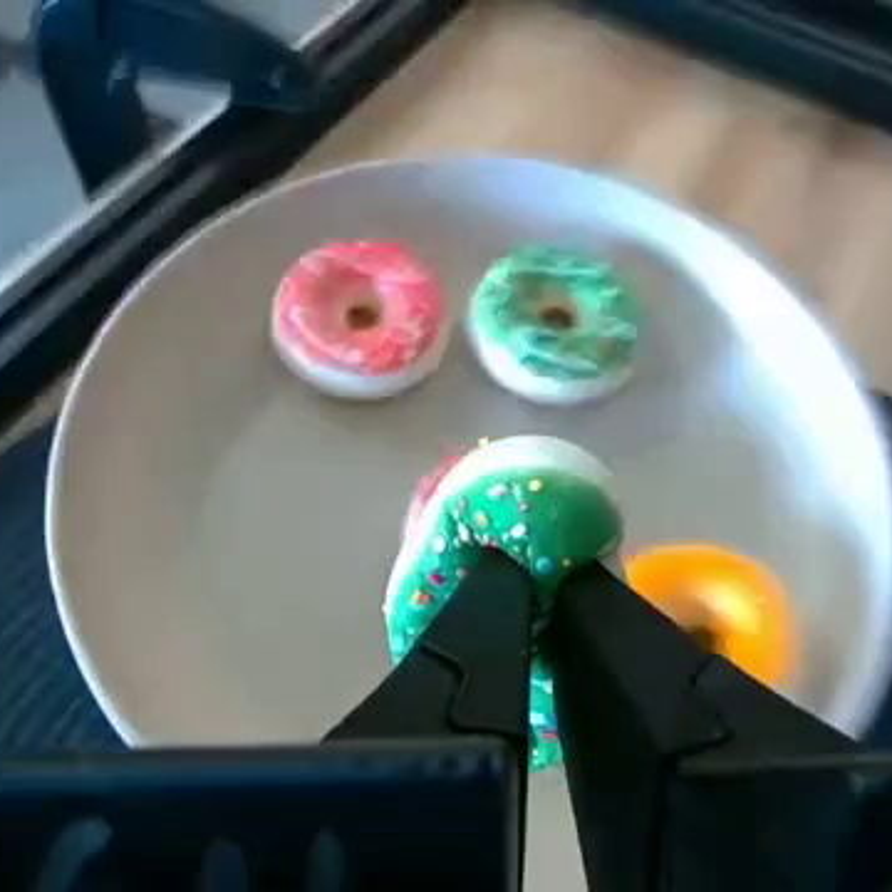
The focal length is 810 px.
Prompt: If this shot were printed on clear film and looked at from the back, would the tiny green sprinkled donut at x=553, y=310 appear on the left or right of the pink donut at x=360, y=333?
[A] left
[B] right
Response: [A] left

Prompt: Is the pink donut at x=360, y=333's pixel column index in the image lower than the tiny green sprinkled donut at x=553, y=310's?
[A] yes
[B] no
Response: [A] yes

